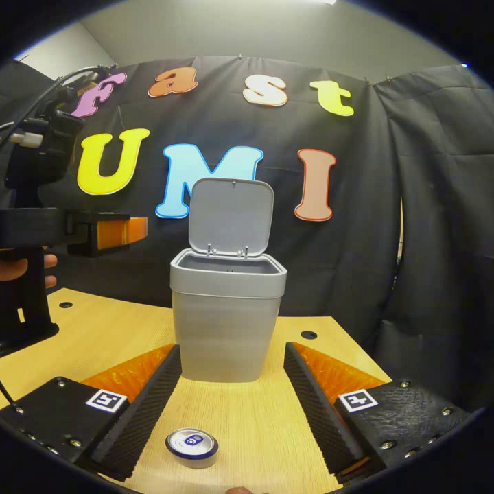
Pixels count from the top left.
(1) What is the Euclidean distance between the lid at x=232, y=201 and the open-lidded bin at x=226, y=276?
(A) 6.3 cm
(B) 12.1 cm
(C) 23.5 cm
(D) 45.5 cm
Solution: C
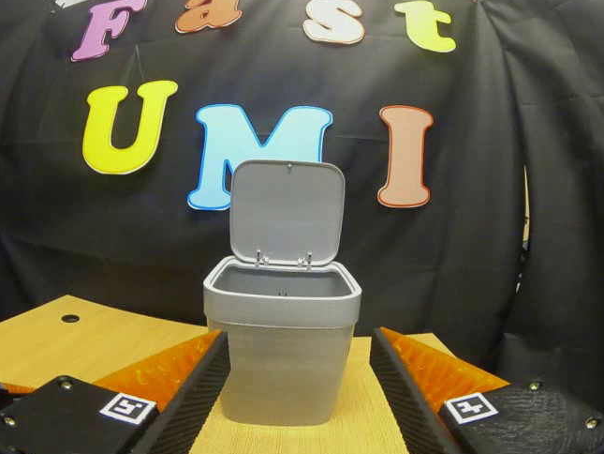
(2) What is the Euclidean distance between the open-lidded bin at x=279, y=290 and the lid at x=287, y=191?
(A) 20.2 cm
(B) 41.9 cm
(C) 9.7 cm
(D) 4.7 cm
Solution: A
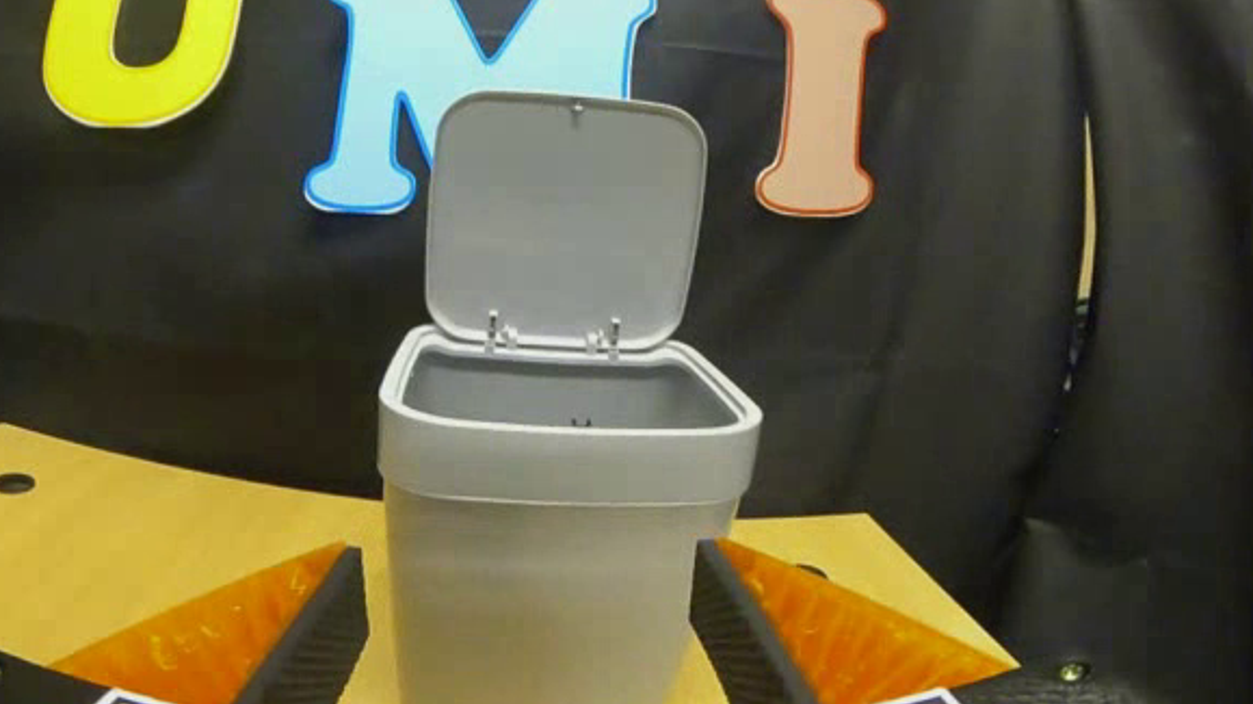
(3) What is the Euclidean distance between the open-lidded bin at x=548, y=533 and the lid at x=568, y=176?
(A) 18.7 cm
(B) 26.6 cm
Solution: B
